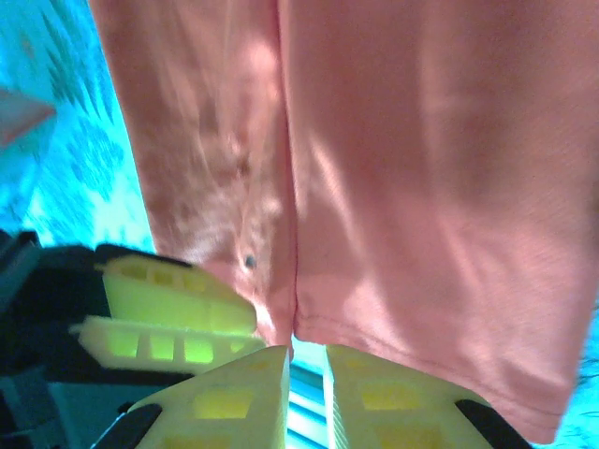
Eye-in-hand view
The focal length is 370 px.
Tell me the distance between the camera and pixel column 543, row 194.
a) 0.078m
b) 0.053m
c) 0.113m
Answer: c
In this picture, how far from the camera is pixel column 357, row 106?
a) 0.198m
b) 0.084m
c) 0.129m
Answer: c
At what distance from the camera does pixel column 359, row 48 appear?
a) 0.121m
b) 0.080m
Answer: a
In terms of distance to the camera, which is greater: pixel column 88, row 43 or pixel column 557, row 225?
a) pixel column 557, row 225
b) pixel column 88, row 43
Answer: b
